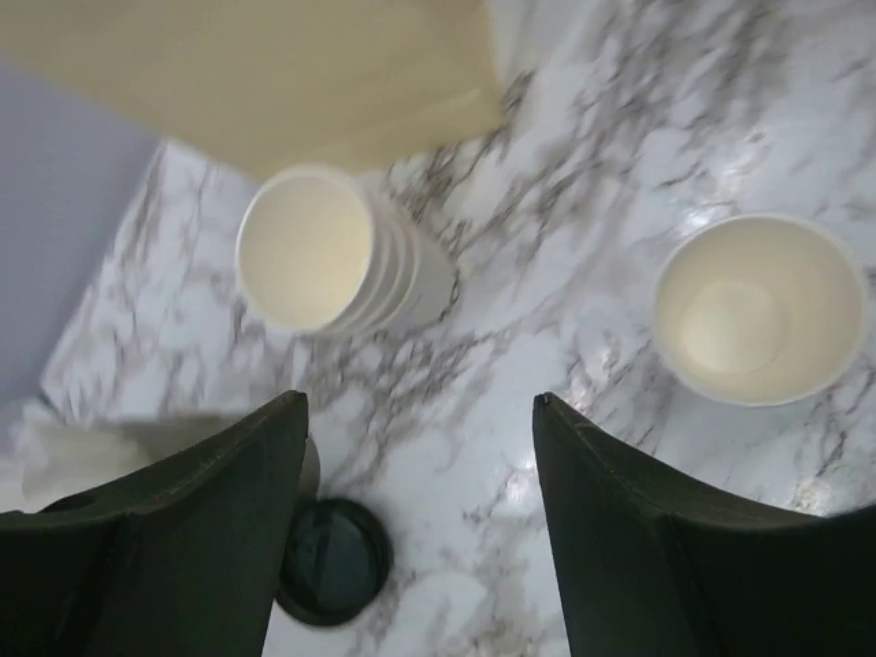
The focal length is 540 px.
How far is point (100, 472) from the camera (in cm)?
30.4
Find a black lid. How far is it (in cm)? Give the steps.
Position in the image: (338, 550)
Endpoints: (325, 625), (348, 502)
Size in the image = √((348 - 325)² + (625 - 502)²) = 125 px
Actual size ≈ 9.4 cm
Depth = focal length · actual size / size in the image = 540 · 9.4 / 125 = 40.6 cm
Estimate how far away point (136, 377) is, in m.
0.563
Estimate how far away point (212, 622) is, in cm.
8.7
